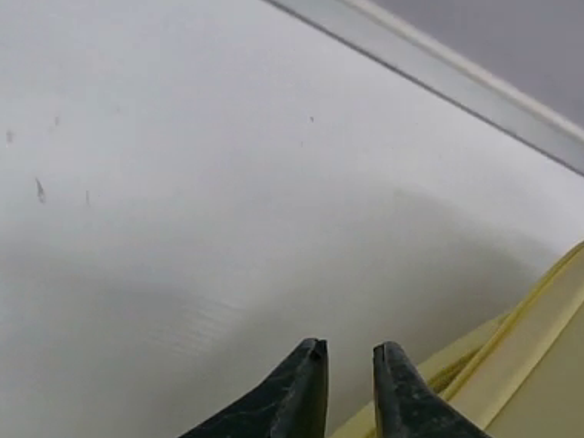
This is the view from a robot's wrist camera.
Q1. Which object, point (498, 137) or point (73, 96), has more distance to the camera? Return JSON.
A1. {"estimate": "point (498, 137)"}

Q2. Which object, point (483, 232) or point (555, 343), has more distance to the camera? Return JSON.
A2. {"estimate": "point (483, 232)"}

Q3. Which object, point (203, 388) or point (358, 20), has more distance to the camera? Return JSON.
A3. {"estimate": "point (358, 20)"}

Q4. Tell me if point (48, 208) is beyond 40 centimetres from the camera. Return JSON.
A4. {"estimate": false}

